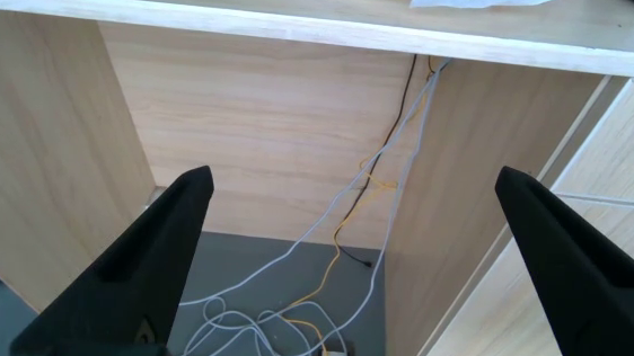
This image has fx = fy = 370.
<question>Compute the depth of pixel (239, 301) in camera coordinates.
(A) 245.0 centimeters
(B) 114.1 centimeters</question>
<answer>(B)</answer>
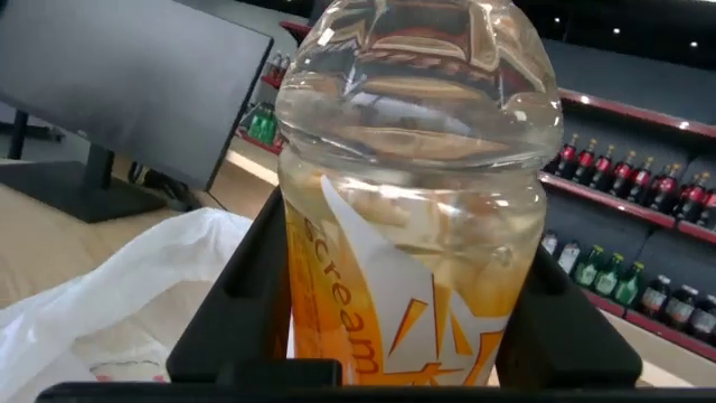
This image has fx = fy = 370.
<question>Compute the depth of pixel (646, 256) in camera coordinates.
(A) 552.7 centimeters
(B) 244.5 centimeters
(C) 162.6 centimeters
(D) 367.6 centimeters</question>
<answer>(C)</answer>
